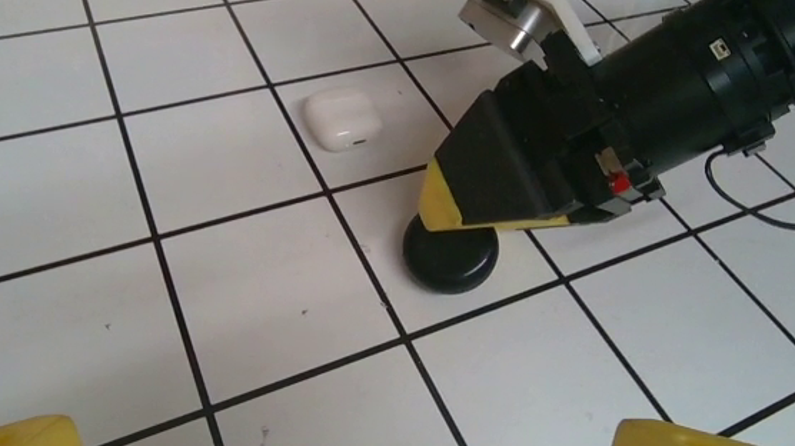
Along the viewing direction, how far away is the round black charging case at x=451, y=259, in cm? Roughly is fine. ~29cm
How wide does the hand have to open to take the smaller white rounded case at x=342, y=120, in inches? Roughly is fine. ~2in
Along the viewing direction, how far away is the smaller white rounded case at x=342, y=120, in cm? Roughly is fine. ~35cm
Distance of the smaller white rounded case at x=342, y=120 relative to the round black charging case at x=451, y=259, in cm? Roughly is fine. ~12cm
